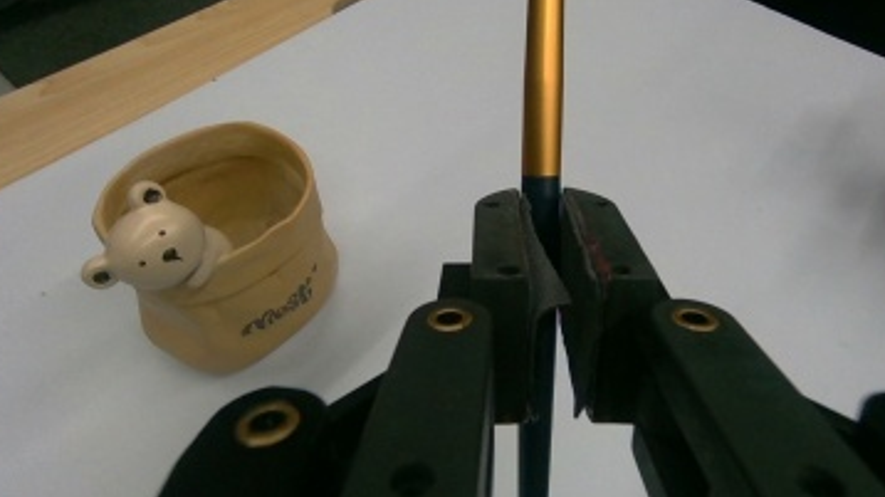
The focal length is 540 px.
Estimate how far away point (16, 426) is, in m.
0.215
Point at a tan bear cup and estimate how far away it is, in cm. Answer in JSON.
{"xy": [218, 293], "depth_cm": 19.2}
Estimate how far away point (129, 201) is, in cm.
16.4
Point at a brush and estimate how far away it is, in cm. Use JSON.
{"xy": [542, 85], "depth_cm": 10.2}
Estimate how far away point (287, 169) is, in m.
0.230
